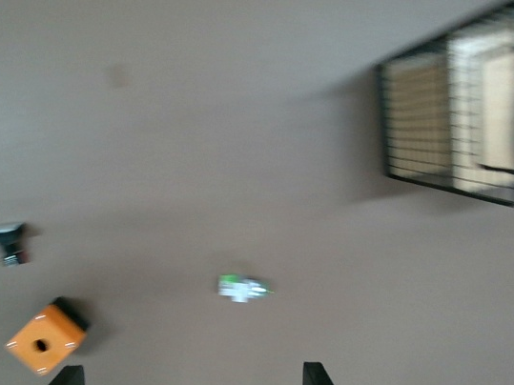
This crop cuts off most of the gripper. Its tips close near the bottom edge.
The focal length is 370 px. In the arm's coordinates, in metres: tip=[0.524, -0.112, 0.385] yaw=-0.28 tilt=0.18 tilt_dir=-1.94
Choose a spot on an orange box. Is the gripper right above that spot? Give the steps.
Orange box: pixel (56, 331)
Going straight down, the gripper lands at: (216, 204)
Gap right in the picture ≈ -0.228 m
Gap up in the picture ≈ -0.165 m
Picture right, in the arm's axes = (cos(yaw), sin(yaw)) = (cos(-0.28), sin(-0.28)) = (0.961, -0.276)
Picture up, in the arm's axes = (-sin(yaw), cos(yaw)) = (0.276, 0.961)
Move = gap right × picture right + gap up × picture up = -0.228 × (0.961, -0.276) + (-0.165) × (0.276, 0.961) = (-0.265, -0.096) m
New position = tip + move = (0.524, -0.112) + (-0.265, -0.096) = (0.259, -0.208) m
Distance to move = √((-0.265)² + (-0.096)²) = 0.282 m
Lined up (within 0.02 m)? 0.282 ≥ 0.02, so no
